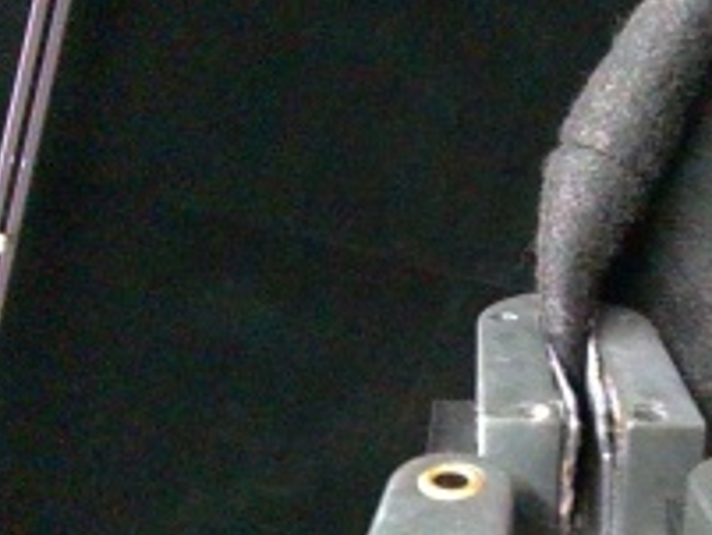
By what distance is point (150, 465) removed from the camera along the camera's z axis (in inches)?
46.56

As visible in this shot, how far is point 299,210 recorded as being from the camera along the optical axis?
3.596ft

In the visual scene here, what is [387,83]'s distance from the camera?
1.06m

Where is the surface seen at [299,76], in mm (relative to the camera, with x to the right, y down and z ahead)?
(-67, -245, 1032)

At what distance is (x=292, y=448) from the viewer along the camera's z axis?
1234 mm

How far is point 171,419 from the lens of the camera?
3.817ft

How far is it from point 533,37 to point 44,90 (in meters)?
0.63

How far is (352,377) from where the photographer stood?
1215 mm

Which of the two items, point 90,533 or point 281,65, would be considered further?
point 90,533

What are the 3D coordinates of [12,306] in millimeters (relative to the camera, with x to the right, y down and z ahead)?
(-420, 51, 1043)

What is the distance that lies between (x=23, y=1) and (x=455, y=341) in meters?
0.73

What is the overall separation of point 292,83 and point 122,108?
0.21 m

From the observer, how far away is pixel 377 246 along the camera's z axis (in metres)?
1.15

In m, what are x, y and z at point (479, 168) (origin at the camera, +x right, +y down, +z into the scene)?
(0.188, -0.148, 1.146)

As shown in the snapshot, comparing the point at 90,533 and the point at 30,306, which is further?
the point at 90,533

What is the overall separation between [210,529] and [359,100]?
0.71 m

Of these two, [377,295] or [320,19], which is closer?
[320,19]

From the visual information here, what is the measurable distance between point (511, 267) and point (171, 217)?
51.7 centimetres

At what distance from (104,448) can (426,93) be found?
0.68 m

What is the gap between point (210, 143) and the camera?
3.392ft

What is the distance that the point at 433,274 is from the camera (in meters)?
1.19
